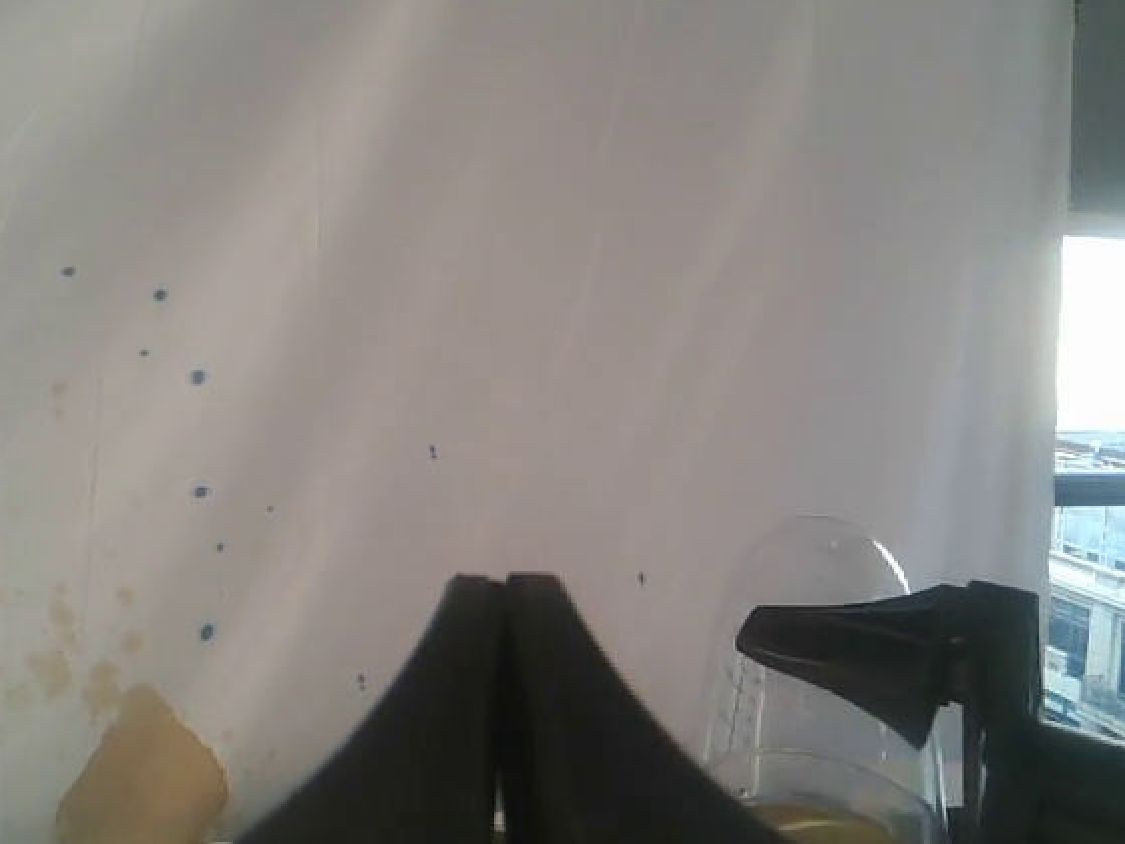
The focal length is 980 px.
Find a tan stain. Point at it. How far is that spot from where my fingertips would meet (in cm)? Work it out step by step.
Where the fingertips would meet: pixel (500, 630), depth ≈ 12.0 cm
Tan stain: pixel (149, 790), depth ≈ 74.1 cm
Ahead = object depth - fingertip depth = 74.1 - 12.0 = 62.1 cm
Right of the fingertips ≈ -25.2 cm
Down from the fingertips ≈ 28.3 cm
Straight-line distance = √(ahead² + right² + down²) = √(62.1² + (-25.2)² + 28.3²) = 72.7 cm
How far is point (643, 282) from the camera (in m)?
0.80
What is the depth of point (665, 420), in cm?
81.7
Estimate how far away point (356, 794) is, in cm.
7.1
